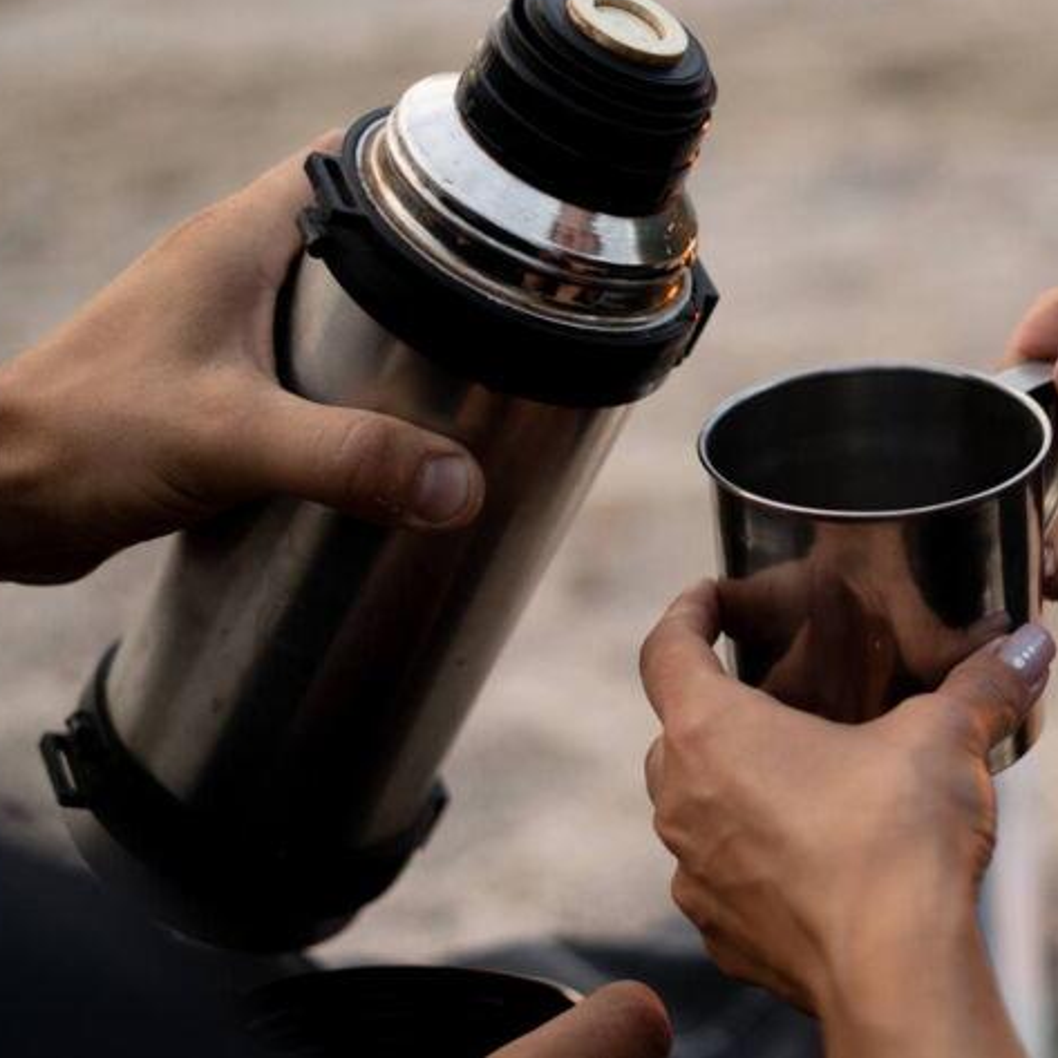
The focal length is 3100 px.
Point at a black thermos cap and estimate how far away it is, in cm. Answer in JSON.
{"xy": [589, 95], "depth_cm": 69.8}
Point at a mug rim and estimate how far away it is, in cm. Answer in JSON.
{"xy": [873, 367], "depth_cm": 77.6}
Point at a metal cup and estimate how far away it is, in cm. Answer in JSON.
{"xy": [882, 529], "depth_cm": 70.4}
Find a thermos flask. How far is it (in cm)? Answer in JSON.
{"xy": [444, 334], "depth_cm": 72.3}
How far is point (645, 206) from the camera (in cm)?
72.6
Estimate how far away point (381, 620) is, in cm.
78.6
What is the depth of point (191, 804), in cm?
80.9
